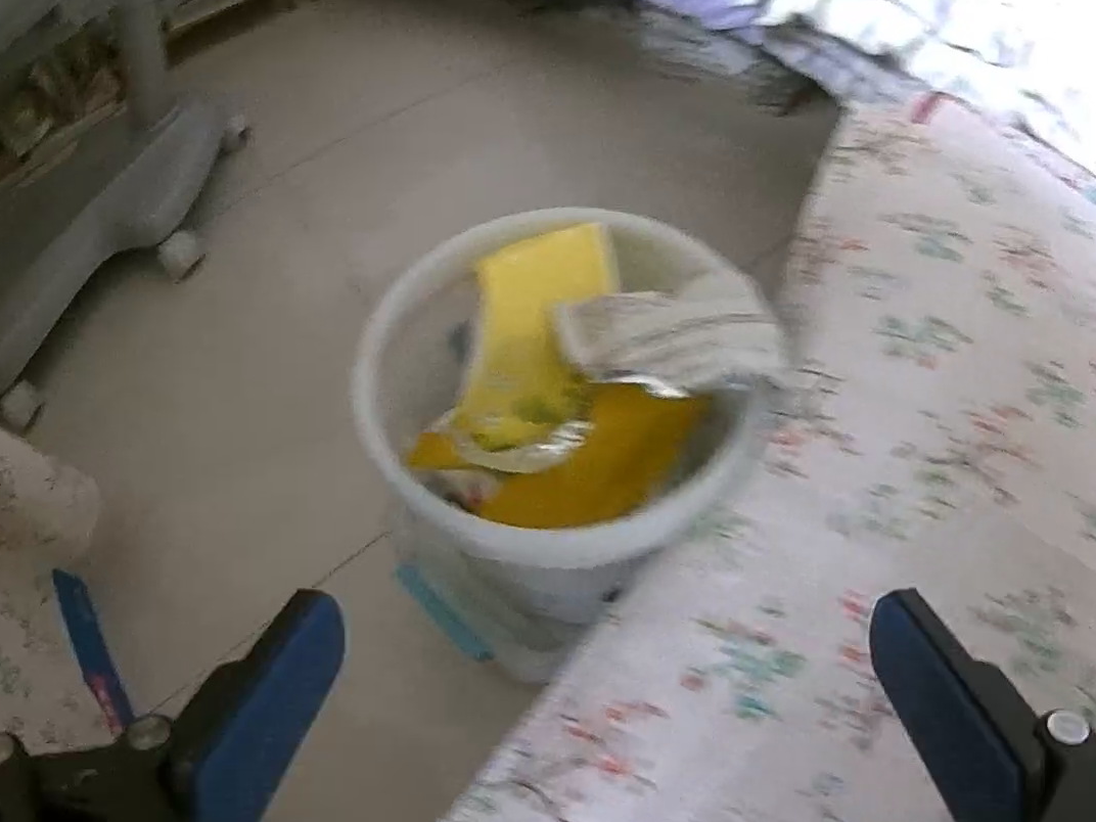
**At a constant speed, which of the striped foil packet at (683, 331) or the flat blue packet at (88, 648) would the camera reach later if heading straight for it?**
the flat blue packet

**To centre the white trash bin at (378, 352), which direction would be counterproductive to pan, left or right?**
right

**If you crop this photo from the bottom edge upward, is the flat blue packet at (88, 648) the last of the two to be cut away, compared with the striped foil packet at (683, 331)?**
no

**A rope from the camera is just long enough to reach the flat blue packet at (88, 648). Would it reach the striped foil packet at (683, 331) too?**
yes

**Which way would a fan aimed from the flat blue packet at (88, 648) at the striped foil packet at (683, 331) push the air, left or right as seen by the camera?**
right

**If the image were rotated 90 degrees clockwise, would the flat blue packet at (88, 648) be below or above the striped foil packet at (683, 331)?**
above

